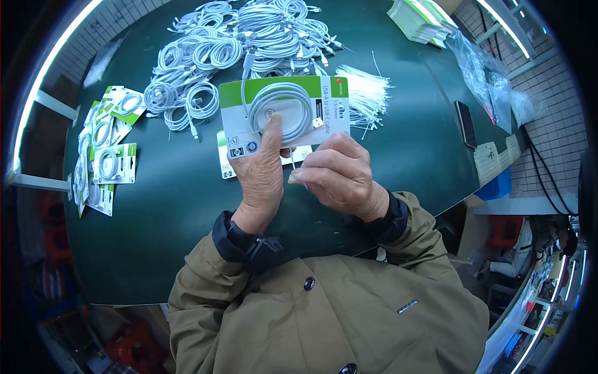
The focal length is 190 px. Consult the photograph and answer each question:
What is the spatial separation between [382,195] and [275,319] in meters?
0.24

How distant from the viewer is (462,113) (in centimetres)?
40.9

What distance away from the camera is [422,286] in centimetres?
22.2

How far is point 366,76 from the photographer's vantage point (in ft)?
1.28

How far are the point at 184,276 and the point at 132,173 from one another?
29.5cm

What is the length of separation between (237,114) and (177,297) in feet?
0.96

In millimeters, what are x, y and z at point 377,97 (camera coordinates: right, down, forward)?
(181, -226, 374)

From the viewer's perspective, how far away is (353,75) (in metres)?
0.38

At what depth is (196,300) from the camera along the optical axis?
245 millimetres

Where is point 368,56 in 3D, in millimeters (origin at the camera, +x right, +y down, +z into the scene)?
(194, -384, 403)

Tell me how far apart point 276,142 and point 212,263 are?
0.20 metres

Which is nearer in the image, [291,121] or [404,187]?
[291,121]

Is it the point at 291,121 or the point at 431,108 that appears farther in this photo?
the point at 431,108

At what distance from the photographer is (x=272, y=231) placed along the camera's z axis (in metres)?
0.37

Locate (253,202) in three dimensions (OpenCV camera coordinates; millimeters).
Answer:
(-59, 8, 250)

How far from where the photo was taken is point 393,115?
39.7 centimetres

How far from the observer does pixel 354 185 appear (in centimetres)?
20.7

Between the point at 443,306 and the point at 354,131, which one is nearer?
the point at 443,306

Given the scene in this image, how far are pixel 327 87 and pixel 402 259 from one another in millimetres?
342

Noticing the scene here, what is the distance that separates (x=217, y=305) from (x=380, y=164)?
42.6cm

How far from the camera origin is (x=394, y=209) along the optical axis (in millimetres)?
282
